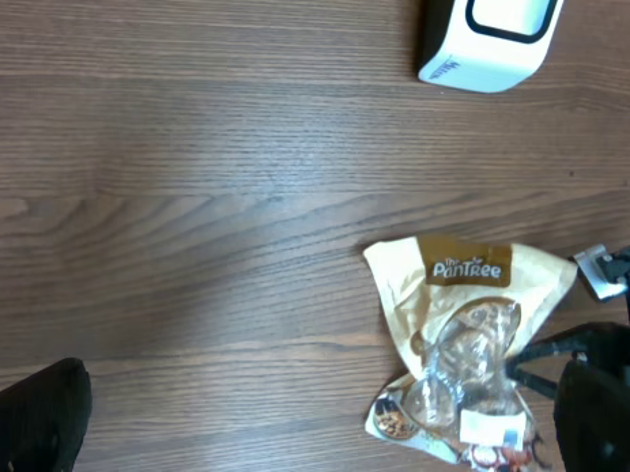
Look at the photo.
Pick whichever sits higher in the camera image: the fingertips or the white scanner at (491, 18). the white scanner at (491, 18)
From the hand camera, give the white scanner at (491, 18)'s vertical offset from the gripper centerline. up by 6.9 cm
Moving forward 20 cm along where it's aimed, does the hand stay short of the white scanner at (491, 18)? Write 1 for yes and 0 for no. 1
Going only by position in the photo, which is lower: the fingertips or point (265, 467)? point (265, 467)
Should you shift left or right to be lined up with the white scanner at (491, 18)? right
